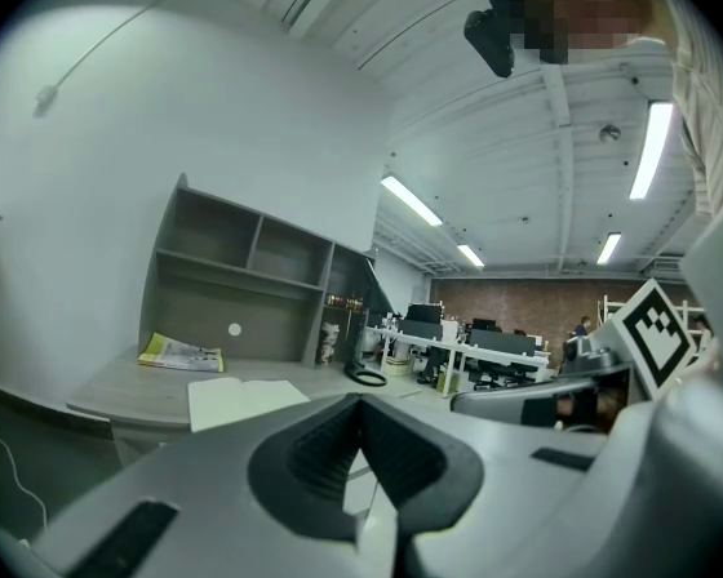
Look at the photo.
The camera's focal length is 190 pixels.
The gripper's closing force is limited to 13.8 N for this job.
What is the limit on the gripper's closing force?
The closing force is limited to 13.8 N.
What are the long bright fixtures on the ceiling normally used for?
They are used to light up the room.
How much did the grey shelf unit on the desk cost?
Can't tell from the photo.
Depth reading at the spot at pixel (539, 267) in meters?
3.81 metres or so.
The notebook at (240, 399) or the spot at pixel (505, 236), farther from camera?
Looks like the spot at pixel (505, 236).
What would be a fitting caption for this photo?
A gripper's view of a desk with a grey shelf unit in an open-plan office.
